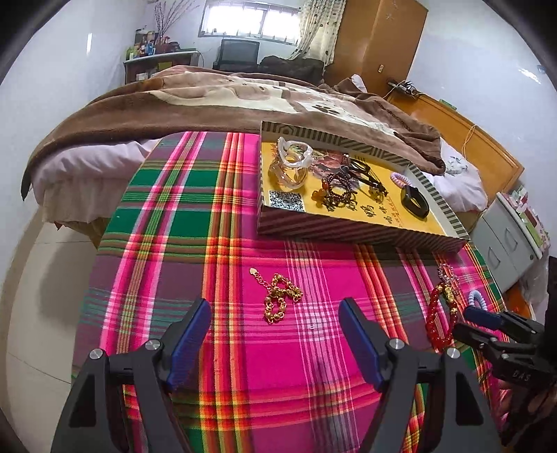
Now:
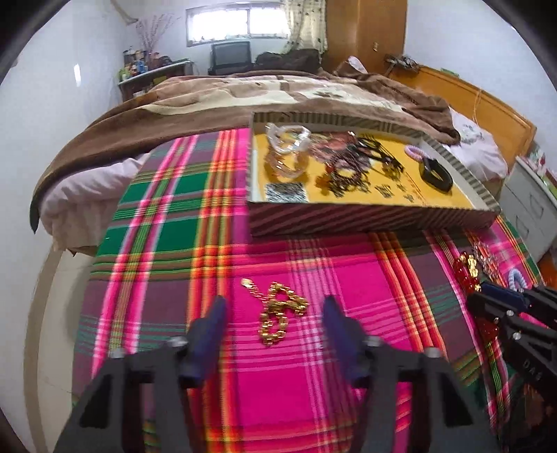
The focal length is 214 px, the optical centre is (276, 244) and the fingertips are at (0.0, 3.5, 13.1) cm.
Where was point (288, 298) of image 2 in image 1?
[287, 287]
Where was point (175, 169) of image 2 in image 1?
[185, 162]
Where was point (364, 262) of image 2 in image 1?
[347, 266]
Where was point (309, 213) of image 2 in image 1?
[307, 222]
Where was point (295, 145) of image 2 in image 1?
[300, 162]
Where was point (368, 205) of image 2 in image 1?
[354, 221]
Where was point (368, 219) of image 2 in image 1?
[353, 232]
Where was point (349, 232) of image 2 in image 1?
[336, 241]
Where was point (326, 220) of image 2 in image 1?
[319, 229]
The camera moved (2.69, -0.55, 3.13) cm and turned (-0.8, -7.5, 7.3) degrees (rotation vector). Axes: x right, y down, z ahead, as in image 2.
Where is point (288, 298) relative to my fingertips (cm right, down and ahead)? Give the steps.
Match in image 1: (287, 287)
Lens distortion: small
With the camera's turn undone = (287, 287) rotated by (0.8, 7.5, -7.3) degrees = (321, 281)
Parallax in x = 321 − 288 = 33 px
Pixels from centre = 321 − 276 = 45 px
Depth = (focal length × move right − pixels from centre × move ahead) / parallax = (214 × 2.69 − 45 × 3.13) / 33 = (575.66 − 140.85) / 33 = 434.81 / 33 = 13.2 cm
Right of the camera = (x − centre x) × depth / focal length = (288 − 276) × 13.2 / 214 = 0.7 cm
Down from the camera = (y − centre y) × depth / focal length = (298 − 244) × 13.2 / 214 = 3.3 cm
From the fingertips = (right, down, depth) − fingertips = (0.7, 3.3, 13.2) − (0.0, 3.5, 13.1) = (0.7, -0.2, 0.1) cm
Between the fingers? yes
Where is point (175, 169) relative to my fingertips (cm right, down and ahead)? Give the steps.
Match in image 1: (185, 162)
Lens distortion: large, but it mostly cancels out here
With the camera's turn undone = (185, 162) rotated by (0.8, 7.5, -7.3) degrees = (207, 173)
Parallax in x = 207 − 175 = 32 px
Pixels from centre = 207 − 276 = -69 px
Depth = (focal length × move right − pixels from centre × move ahead) / parallax = (214 × 2.69 − (-69) × 3.13) / 32 = (575.66 − (-215.97)) / 32 = 791.63 / 32 = 24.7 cm
Right of the camera ≈ -13.2 cm
Down from the camera ≈ -9.8 cm
From the fingertips = (right, down, depth) − fingertips = (-13.2, -9.8, 24.7) − (0.0, 3.5, 13.1) = (-13.2, -13.3, 11.6) cm
Between the fingers? no
